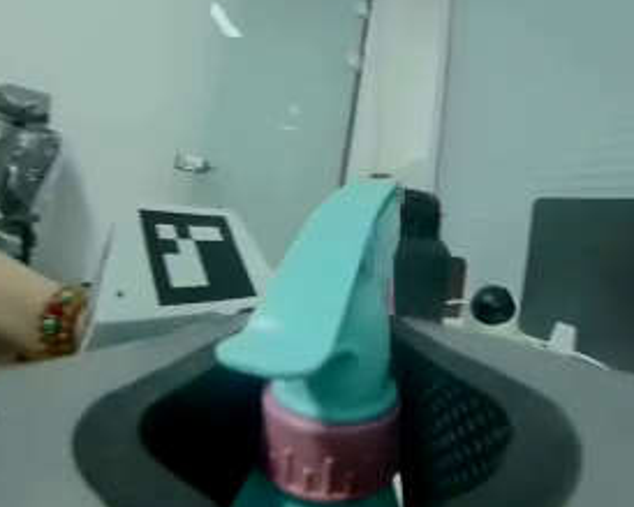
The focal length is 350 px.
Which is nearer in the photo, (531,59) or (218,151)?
(531,59)

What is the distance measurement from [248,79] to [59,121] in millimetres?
1107

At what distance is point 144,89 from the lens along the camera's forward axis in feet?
5.387

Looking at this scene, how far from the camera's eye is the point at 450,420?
3.34 inches

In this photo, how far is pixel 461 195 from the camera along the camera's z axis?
80.8 centimetres

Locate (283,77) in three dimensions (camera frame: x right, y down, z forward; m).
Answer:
(-0.196, -0.963, 1.759)

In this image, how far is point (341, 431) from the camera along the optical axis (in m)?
0.087

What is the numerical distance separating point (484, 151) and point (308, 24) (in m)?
1.535

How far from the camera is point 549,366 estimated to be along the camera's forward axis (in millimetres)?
78

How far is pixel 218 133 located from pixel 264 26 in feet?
2.227

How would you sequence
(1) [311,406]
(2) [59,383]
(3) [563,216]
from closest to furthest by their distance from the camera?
(2) [59,383] < (1) [311,406] < (3) [563,216]

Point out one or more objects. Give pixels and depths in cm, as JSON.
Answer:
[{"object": "pink collar", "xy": [329, 447], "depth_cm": 8.8}]

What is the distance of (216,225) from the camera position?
0.624 ft

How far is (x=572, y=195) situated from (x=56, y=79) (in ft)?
7.586

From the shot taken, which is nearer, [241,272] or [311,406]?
[311,406]

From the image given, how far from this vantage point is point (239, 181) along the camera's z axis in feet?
6.035

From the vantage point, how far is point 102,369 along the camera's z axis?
0.251 feet

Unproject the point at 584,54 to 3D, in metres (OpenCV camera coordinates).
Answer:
(0.489, -0.325, 0.460)
